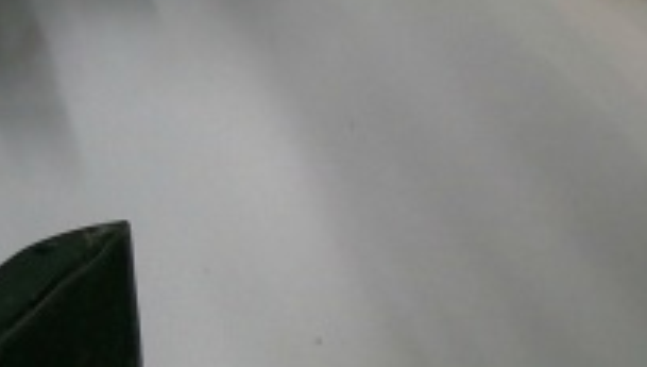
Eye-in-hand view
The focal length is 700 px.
In this image, is point [49, 74] over 20 inches away from the camera?
Answer:
No.
What's nearer the camera in this picture, point [495, 355] or point [278, 202]? Use a full sentence.
Answer:
Of point [495, 355] and point [278, 202], the shallower in depth is point [495, 355].
I want to know how far point [626, 359] is from the camera. Use a full sentence.
Answer:
From where the picture was taken, point [626, 359] is about 6.3 inches away.
Judge whether point [444, 183] lies more than 10 inches away from the camera.
Answer:
No.
does the camera sit more than 4 inches from point [492, 288]
Answer:
Yes.
What is the distance between the camera and point [97, 106]? Use a full sentence.
Answer:
In this image, the depth of point [97, 106] is roughly 9.9 inches.
